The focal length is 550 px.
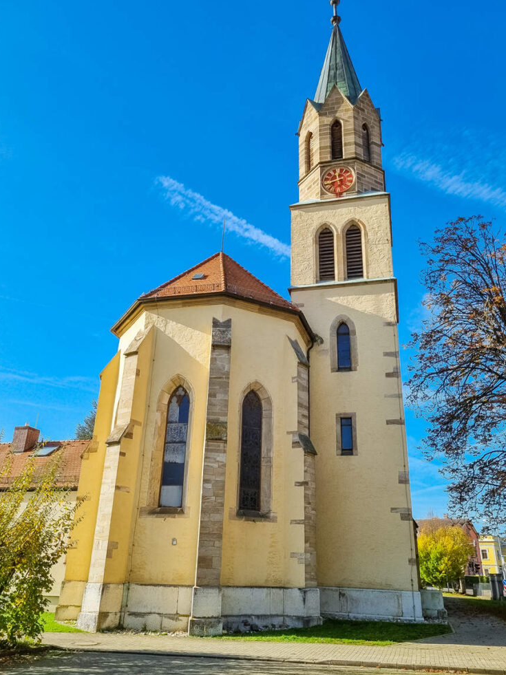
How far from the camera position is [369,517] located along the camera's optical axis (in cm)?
1783

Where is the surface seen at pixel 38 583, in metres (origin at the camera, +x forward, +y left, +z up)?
(9.08, 3.56, -4.09)

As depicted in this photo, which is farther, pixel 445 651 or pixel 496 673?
pixel 445 651

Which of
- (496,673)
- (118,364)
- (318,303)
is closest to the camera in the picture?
(496,673)

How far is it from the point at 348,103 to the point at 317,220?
5939 mm

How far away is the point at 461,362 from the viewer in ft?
50.8

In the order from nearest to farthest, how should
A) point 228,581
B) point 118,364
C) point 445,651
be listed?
1. point 445,651
2. point 228,581
3. point 118,364

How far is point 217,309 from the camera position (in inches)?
636

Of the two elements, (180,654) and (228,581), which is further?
(228,581)

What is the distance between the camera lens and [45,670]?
8.08 meters

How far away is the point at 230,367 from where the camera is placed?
15576mm

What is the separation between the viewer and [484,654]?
10.9 m

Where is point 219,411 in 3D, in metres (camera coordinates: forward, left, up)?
(14.61, 0.89, -1.99)

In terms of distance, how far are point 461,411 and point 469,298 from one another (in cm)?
327

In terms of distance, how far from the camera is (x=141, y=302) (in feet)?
55.1

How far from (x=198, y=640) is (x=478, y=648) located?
6107 mm

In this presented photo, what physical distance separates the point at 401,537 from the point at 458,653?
6326 millimetres

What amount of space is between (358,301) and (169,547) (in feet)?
38.1

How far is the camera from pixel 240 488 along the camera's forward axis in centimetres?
1487

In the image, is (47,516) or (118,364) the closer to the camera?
(47,516)

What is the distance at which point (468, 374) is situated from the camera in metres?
15.6

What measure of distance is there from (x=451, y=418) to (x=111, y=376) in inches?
419

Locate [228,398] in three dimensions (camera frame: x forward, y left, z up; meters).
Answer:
(14.99, 0.68, -1.66)
